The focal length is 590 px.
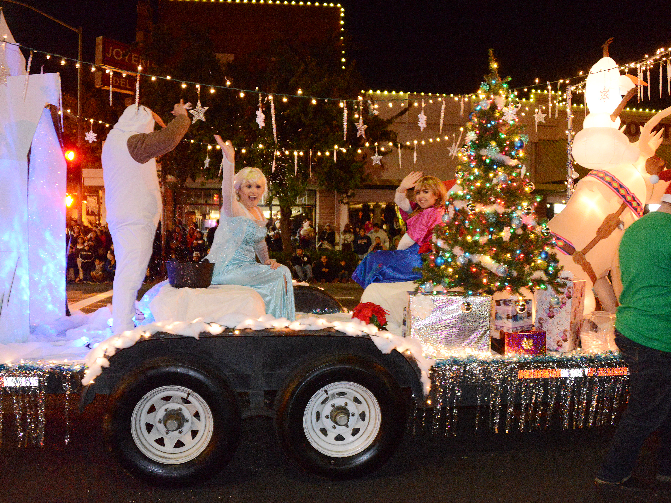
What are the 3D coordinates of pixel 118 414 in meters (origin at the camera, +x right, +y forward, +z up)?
(-1.27, 3.47, -0.95)

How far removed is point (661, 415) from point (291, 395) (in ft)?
7.09

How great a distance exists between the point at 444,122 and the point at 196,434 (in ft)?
65.0

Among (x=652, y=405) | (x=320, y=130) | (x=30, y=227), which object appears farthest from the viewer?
(x=320, y=130)

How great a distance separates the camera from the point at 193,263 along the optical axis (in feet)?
15.2

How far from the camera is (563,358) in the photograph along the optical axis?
13.3 ft

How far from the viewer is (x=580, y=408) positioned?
4.16 meters

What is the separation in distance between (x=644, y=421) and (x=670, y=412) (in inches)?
12.4

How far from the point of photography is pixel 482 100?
17.0ft

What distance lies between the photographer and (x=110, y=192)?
4.56 m

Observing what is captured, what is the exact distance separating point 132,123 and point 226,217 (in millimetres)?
1094

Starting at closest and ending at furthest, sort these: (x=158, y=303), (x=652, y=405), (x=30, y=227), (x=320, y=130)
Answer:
1. (x=652, y=405)
2. (x=158, y=303)
3. (x=30, y=227)
4. (x=320, y=130)

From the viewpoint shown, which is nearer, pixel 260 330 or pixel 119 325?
pixel 260 330

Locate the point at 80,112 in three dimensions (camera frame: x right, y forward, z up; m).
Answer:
(-5.91, 13.82, 3.24)

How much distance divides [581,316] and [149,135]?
357 centimetres

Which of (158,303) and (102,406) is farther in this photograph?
(102,406)

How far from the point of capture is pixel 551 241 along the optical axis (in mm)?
4925

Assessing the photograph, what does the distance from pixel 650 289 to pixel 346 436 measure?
2028 millimetres

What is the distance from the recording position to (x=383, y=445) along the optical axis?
3682mm

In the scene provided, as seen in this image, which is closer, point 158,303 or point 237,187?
point 158,303

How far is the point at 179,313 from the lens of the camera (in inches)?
173

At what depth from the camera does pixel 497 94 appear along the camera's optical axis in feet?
16.9

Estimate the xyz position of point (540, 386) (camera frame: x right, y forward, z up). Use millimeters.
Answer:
(1399, 4020, -922)
